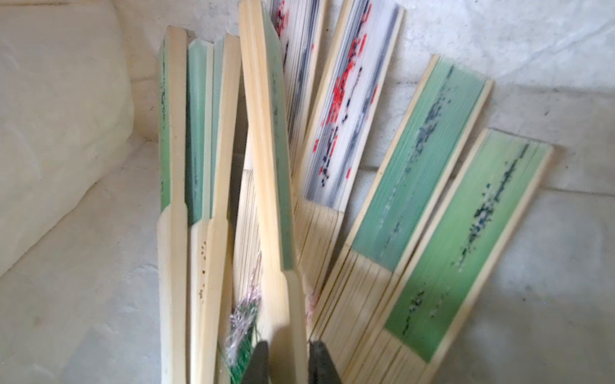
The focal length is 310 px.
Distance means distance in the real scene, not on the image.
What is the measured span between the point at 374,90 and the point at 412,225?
0.189ft

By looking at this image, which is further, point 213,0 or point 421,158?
point 213,0

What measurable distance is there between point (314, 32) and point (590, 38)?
0.098m

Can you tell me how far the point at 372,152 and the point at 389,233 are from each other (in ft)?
0.119

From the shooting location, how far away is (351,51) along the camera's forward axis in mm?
133

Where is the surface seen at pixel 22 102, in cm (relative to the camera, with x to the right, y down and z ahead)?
(-13.2, -3.9, 13.7)

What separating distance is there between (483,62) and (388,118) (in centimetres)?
4.1

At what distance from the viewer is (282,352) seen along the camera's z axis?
0.093 m

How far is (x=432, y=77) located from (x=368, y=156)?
4.1 cm

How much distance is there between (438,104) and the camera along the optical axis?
12.7cm

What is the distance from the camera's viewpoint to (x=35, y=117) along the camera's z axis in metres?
0.144

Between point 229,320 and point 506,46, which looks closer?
point 506,46

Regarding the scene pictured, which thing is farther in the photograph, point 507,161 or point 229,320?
point 229,320

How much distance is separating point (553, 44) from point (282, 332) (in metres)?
0.129

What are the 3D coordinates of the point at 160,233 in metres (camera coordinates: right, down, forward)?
(-0.075, 0.019, 0.155)

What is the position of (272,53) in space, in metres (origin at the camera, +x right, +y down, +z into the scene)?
(-0.014, -0.049, 0.116)

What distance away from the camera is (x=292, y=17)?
0.139 metres

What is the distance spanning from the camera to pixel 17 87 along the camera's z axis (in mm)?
135

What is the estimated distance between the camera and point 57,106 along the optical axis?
15.3 centimetres

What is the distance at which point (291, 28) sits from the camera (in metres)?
0.140

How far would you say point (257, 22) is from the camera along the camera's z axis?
0.111 meters
